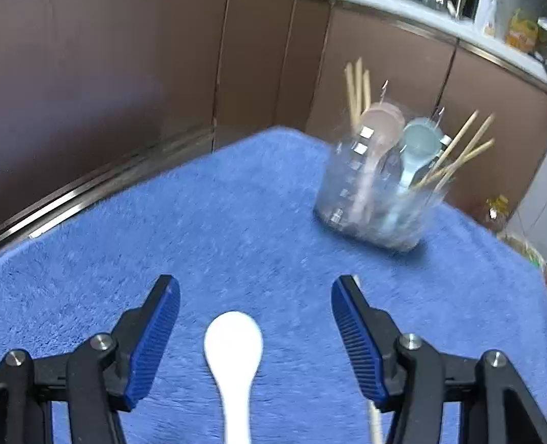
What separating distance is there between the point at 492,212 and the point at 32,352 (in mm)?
1129

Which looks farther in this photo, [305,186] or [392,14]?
[392,14]

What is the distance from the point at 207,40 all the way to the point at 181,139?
0.201 meters

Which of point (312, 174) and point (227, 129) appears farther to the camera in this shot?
point (227, 129)

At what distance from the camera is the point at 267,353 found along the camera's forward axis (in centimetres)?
24.2

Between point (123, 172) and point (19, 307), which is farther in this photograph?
point (123, 172)

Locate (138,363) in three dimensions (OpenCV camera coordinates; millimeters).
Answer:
(-36, 39, 73)

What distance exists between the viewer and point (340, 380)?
0.232 m

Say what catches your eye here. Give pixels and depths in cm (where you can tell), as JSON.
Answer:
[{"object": "white spoon", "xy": [234, 370], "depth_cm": 21.4}, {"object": "clear utensil holder", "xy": [383, 202]}, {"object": "blue towel", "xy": [240, 212], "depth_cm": 37.0}, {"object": "single chopstick", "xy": [373, 430], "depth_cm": 19.7}]

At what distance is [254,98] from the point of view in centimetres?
75.8

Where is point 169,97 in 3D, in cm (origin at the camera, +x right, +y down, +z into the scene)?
(-18.1, -21.5, 49.0)

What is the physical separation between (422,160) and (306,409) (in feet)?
0.926

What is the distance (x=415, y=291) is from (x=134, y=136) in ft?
1.539

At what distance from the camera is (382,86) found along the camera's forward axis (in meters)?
0.954

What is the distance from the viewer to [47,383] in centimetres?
6.0

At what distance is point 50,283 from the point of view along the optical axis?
234 mm

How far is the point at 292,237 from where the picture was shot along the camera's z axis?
0.355 meters

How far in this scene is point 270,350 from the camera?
0.799ft
